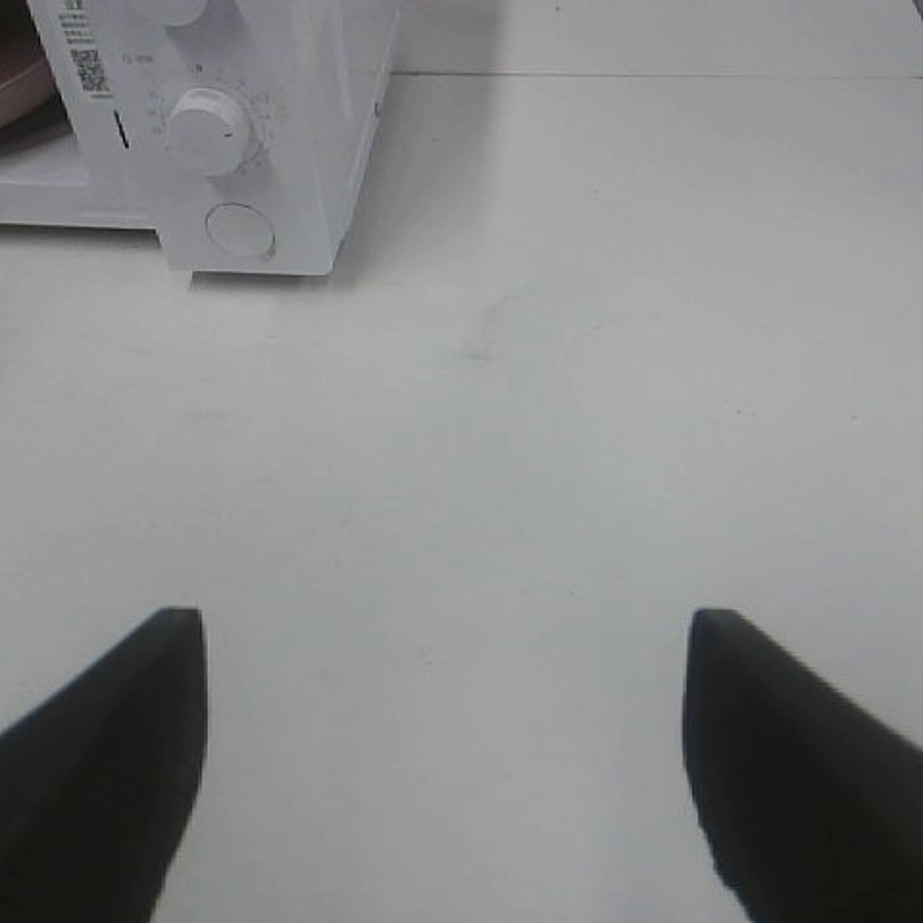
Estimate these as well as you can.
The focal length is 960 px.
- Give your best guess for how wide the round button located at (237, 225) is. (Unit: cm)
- 3.5 cm
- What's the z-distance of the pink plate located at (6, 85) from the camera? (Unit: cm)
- 53.5 cm
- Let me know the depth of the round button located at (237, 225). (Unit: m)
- 0.506 m
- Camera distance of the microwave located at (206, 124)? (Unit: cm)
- 44.4 cm
